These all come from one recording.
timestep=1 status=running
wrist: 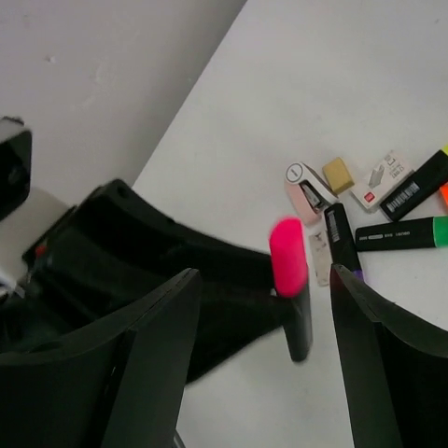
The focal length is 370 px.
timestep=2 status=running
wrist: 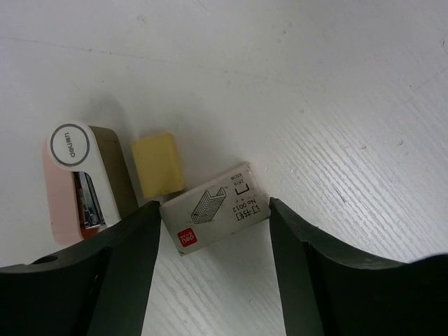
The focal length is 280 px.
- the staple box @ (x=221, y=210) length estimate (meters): 0.053
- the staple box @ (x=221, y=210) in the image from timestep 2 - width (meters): 0.029
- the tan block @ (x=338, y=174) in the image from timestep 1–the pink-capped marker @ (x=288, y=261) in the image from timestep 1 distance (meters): 0.216
